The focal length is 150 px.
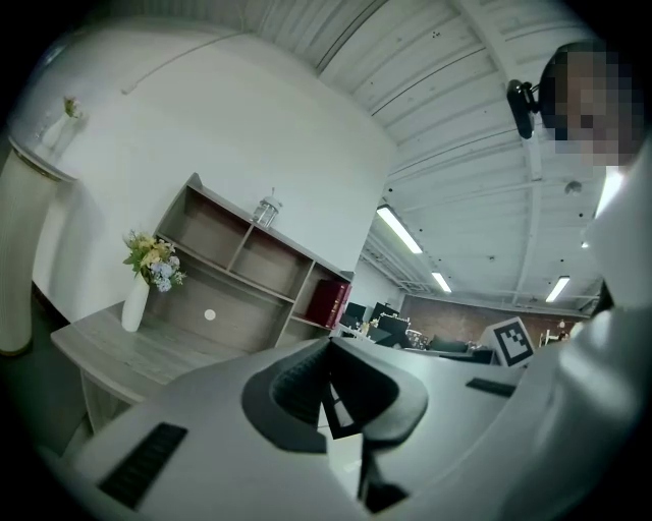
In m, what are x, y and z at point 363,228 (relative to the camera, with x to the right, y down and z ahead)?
(0.258, -0.240, 1.060)

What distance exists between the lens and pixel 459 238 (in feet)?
7.159

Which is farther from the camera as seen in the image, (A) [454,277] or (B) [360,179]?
(A) [454,277]

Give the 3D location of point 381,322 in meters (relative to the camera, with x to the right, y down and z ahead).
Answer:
(1.055, 1.160, 2.763)

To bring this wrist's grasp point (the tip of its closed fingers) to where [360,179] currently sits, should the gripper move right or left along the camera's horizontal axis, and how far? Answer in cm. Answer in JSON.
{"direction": "right", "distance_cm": 24.0}

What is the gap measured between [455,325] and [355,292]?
11.150 feet

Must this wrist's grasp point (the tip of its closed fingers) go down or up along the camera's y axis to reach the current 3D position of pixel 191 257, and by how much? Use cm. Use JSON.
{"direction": "up", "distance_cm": 7.1}

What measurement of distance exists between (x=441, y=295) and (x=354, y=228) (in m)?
5.234

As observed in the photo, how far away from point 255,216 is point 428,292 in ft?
19.410

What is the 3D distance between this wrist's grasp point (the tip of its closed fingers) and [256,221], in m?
0.609

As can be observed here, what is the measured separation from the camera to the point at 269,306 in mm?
723

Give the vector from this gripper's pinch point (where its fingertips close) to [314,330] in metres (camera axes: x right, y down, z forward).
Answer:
(-0.082, 0.349, 0.749)

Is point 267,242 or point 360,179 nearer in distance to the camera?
point 267,242

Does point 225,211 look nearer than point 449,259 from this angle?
Yes

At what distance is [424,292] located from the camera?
498.2 centimetres

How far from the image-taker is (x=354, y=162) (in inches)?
40.33

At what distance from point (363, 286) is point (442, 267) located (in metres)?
2.223

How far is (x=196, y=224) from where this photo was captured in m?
0.544

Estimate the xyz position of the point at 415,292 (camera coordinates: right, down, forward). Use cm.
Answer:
(331.4, 114.6, 525.7)

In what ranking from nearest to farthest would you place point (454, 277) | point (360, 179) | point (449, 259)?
1. point (360, 179)
2. point (449, 259)
3. point (454, 277)

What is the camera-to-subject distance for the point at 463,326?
3.543 meters

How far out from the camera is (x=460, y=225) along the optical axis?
6.339 ft

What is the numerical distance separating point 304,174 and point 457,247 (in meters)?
3.081

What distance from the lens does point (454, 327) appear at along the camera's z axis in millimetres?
3717

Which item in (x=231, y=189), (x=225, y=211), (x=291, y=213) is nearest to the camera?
(x=225, y=211)

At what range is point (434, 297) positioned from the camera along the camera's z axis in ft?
15.125

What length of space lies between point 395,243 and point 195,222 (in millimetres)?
3512
